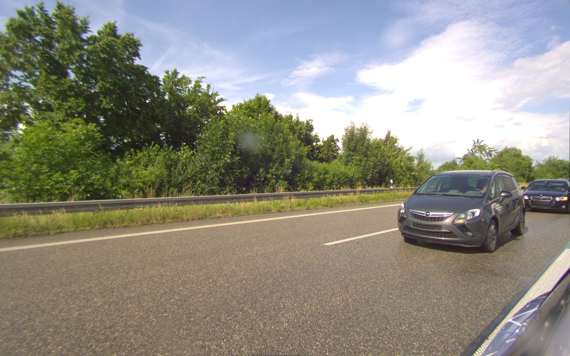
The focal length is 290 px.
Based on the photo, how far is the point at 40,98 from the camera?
518 inches

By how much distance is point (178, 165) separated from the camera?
544 inches

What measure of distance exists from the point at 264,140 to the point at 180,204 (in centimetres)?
946

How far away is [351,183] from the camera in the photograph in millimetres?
21214

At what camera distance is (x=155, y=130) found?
710 inches

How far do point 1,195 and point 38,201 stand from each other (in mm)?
882

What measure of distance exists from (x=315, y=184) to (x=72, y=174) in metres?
12.6

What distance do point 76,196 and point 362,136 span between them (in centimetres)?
1936

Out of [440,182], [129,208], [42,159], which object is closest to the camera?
[440,182]

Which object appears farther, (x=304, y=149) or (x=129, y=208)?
(x=304, y=149)

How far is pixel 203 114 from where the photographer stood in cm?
1992

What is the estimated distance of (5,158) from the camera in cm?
987

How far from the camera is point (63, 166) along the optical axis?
33.6 feet

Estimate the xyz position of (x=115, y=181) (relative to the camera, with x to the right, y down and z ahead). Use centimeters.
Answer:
(-669, 27, 1188)

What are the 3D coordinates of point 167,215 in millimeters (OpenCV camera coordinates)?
(-3692, 1287, 9564)

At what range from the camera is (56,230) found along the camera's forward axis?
299 inches

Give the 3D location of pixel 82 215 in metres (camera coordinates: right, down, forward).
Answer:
(-5.62, 1.11, 8.33)

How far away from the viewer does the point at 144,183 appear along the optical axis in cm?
1253

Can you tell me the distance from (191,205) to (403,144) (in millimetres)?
29057

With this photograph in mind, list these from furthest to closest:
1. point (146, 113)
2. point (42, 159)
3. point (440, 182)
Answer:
1. point (146, 113)
2. point (42, 159)
3. point (440, 182)

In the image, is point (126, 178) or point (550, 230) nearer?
point (550, 230)

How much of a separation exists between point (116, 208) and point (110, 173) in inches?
179

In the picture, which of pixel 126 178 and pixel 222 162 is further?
pixel 222 162
